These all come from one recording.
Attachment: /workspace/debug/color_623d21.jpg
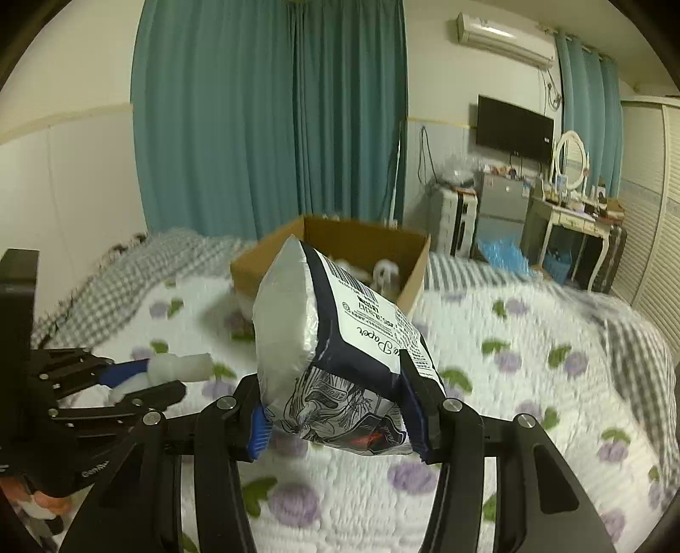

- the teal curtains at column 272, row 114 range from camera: 148.3 centimeters
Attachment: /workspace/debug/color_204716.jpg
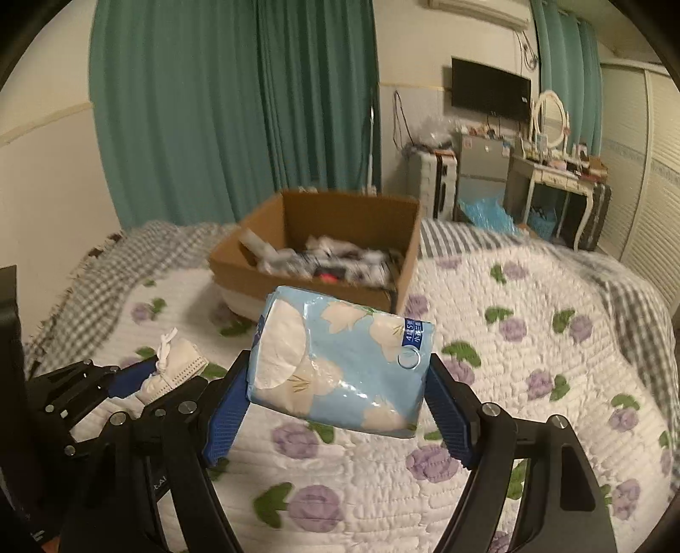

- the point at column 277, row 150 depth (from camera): 188.2 centimeters
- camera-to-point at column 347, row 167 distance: 201.8 centimeters
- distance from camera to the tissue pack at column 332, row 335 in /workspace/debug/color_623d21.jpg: 8.1 centimeters
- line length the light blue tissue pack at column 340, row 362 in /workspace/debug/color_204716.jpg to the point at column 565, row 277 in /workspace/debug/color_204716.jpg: 41.7 centimeters
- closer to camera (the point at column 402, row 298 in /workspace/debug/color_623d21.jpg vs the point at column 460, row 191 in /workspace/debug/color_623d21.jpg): the point at column 402, row 298 in /workspace/debug/color_623d21.jpg
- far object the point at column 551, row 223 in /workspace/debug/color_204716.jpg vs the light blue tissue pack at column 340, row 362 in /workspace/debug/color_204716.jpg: the point at column 551, row 223 in /workspace/debug/color_204716.jpg
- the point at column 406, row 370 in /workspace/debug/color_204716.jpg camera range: 9.9 centimeters
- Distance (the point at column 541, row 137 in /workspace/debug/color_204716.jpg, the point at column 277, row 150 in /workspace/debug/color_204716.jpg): 223.6 centimeters
